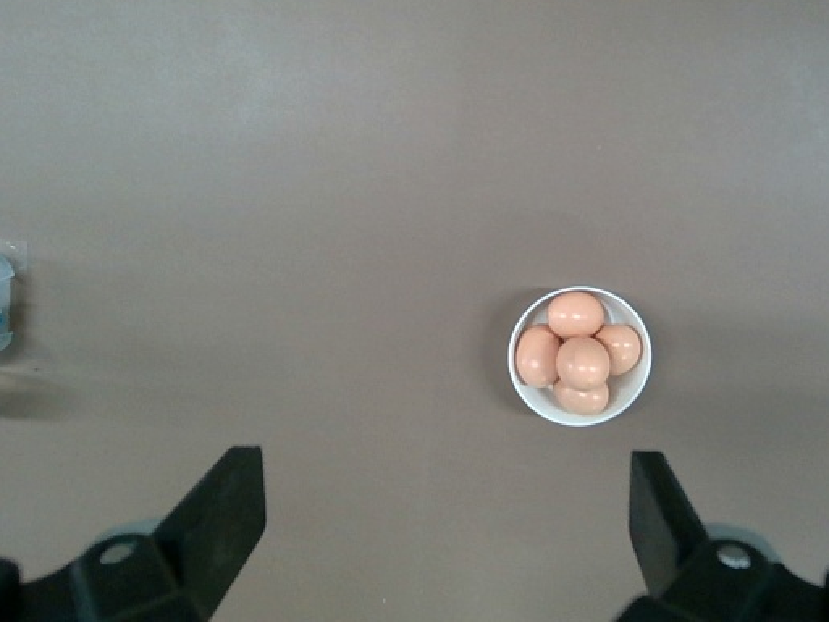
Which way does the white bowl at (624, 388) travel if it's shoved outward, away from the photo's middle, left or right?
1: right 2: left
1
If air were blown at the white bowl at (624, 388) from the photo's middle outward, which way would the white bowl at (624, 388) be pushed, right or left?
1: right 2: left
1
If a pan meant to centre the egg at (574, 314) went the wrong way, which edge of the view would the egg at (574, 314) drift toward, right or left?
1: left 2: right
2
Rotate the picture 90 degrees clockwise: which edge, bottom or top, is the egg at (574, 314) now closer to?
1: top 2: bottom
2
